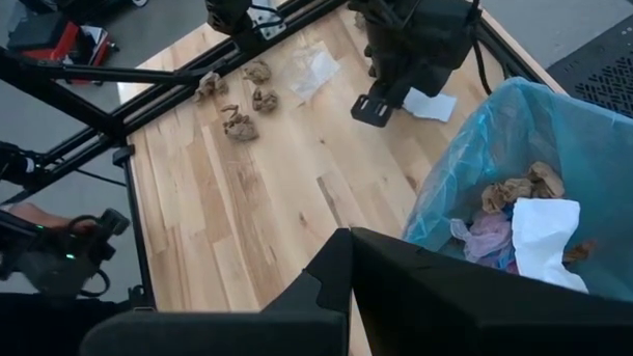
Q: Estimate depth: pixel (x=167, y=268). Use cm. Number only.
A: 62.2
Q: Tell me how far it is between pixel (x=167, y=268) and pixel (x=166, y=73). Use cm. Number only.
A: 39.5
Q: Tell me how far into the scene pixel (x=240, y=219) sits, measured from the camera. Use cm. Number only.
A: 60.9
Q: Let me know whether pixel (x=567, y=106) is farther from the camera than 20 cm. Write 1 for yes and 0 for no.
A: 1
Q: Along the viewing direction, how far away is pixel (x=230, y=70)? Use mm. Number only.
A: 738
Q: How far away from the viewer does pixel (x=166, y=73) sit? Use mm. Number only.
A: 697
